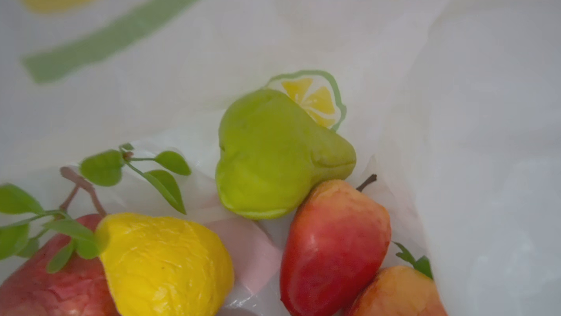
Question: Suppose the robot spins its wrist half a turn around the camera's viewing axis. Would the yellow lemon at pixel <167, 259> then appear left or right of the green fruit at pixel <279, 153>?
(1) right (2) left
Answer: (1)

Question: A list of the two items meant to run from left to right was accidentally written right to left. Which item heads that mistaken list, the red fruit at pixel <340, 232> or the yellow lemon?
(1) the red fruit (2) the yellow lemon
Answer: (1)

